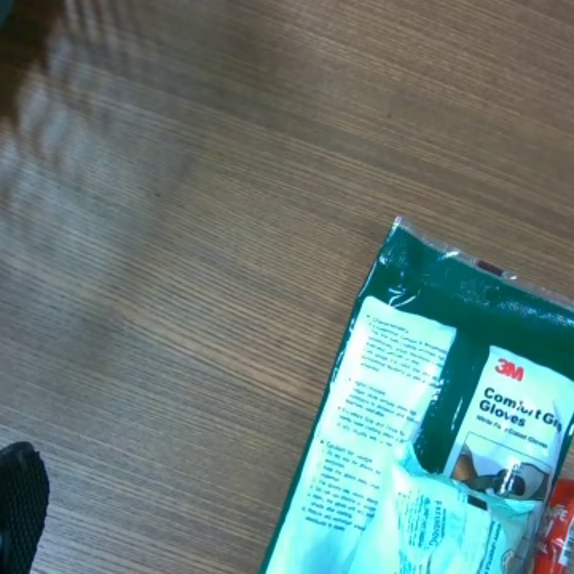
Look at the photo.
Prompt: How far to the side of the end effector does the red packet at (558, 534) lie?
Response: About 4.7 in to the right, I think.

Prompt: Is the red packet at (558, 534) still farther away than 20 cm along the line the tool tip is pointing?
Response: no

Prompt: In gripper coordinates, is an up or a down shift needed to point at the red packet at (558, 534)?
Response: Go down.

